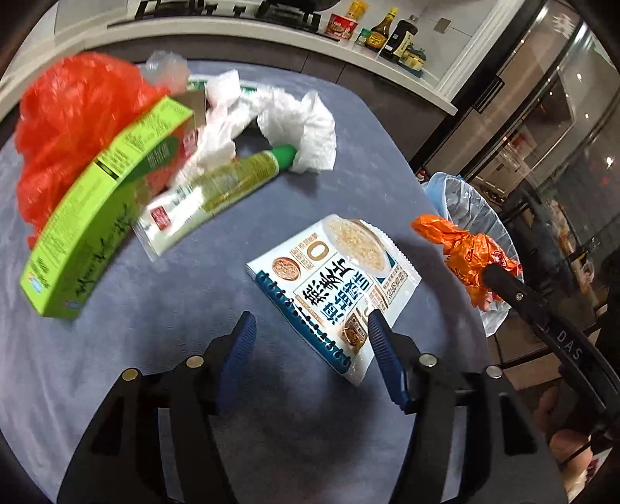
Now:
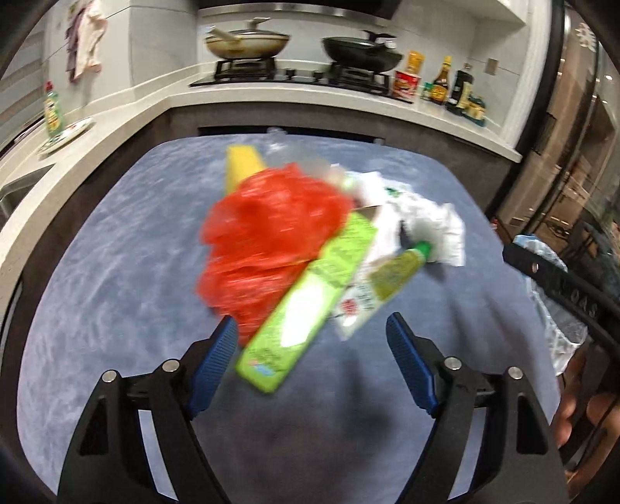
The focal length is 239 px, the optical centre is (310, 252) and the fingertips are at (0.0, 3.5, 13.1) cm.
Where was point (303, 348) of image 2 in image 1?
[82, 262]
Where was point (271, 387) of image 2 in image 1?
[42, 307]
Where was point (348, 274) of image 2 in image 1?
[134, 165]
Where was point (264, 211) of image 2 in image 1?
[41, 98]
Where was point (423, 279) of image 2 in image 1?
[282, 191]
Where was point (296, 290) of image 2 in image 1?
[74, 187]
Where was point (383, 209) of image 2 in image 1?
[236, 109]
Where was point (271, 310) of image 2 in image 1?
[51, 212]
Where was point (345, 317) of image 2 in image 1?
[154, 230]
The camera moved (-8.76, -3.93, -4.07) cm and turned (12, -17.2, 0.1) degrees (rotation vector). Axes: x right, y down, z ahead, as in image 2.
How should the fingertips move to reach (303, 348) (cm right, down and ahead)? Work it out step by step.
Match in image 1: (82, 262)
Lens distortion: too large to triangulate
Depth: about 14.1 cm
Right of the camera: about -0.5 cm
Down from the camera: about 6.0 cm
From the fingertips = (right, down, depth) - fingertips = (-0.5, 6.0, 14.1) - (0.0, 3.5, 13.1) = (-0.5, 2.5, 1.0) cm
If I closed now, would that point be between the fingertips? no
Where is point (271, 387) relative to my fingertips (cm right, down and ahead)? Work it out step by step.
Match in image 1: (42, 307)
Lens distortion: too large to triangulate
Depth: about 12.6 cm
Right of the camera: about -2.4 cm
Down from the camera: about 8.1 cm
From the fingertips = (right, down, depth) - fingertips = (-2.4, 8.1, 12.6) - (0.0, 3.5, 13.1) = (-2.4, 4.6, -0.5) cm
If I closed now, would that point be between the fingertips? no
